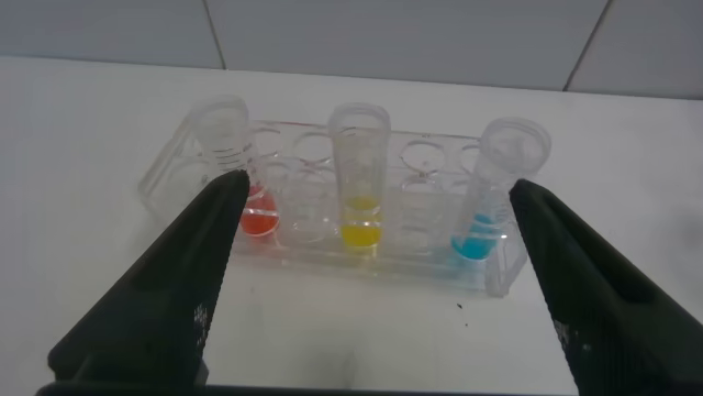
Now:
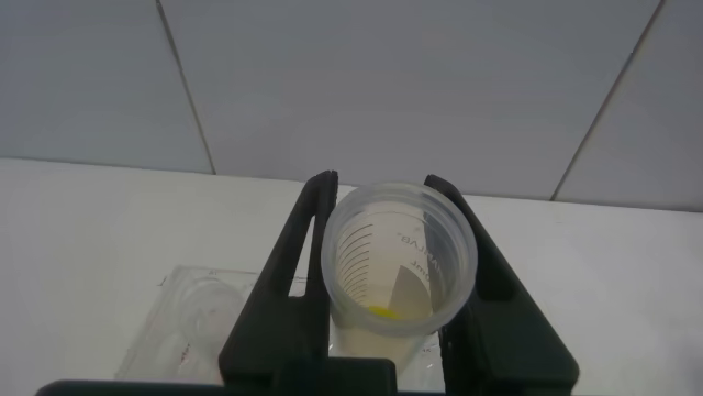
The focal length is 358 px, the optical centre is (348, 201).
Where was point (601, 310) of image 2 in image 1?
[604, 182]
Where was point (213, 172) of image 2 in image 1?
[223, 67]
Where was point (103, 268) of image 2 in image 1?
[124, 152]
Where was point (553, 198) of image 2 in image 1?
[565, 89]
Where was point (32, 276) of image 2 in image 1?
[60, 158]
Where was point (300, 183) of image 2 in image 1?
[309, 78]
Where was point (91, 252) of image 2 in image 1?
[112, 139]
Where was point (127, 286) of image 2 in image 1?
[147, 165]
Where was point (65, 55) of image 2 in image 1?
out of view
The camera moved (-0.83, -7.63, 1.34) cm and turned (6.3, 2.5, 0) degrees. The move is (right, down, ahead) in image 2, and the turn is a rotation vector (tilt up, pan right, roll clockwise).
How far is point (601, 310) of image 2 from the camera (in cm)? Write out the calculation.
Match in image 1: (604, 182)
Lens distortion: small
Corrected for the turn = (604, 182) rotated by (-6.3, -2.5, 0) degrees = (581, 221)
Shift in y = 221 - 310 = -89 px
Pixels from centre = 221 - 201 = 20 px
Depth = (focal length * move down - pixels from centre * move ahead) / shift = (358 * (-7.63) - 20 * 1.34) / (-89) = (-2731.54 - 26.8) / (-89) = -2758.34 / (-89) = 31.0 cm
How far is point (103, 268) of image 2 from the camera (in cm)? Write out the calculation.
Match in image 1: (124, 152)
Lens distortion: small
Corrected for the turn = (124, 152) rotated by (-6.3, -2.5, 0) degrees = (104, 191)
Shift in y = 191 - 268 = -77 px
Pixels from centre = 191 - 201 = -10 px
Depth = (focal length * move down - pixels from centre * move ahead) / shift = (358 * (-7.63) - (-10) * 1.34) / (-77) = (-2731.54 - (-13.4)) / (-77) = -2718.14 / (-77) = 35.3 cm
